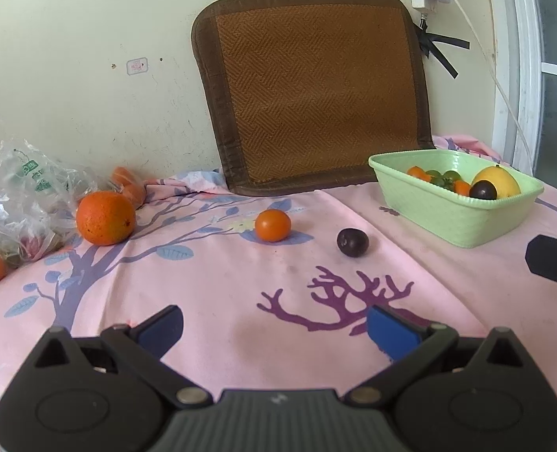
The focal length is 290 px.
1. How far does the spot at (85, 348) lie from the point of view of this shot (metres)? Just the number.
0.072
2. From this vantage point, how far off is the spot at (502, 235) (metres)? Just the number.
0.241
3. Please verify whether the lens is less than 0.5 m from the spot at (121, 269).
Yes.
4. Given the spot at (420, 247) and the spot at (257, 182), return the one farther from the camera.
spot at (257, 182)
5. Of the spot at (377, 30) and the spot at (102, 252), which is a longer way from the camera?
spot at (377, 30)
